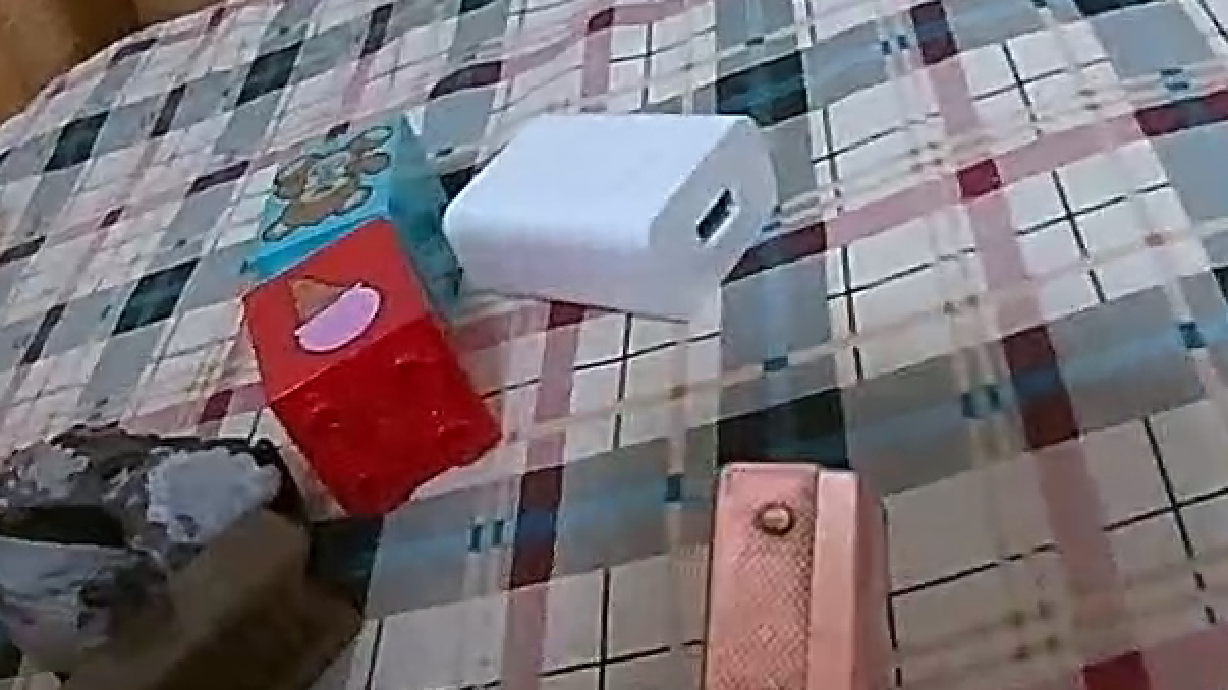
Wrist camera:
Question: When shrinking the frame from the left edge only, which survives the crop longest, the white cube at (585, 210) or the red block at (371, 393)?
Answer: the white cube

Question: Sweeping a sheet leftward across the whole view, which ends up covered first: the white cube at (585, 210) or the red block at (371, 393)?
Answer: the white cube

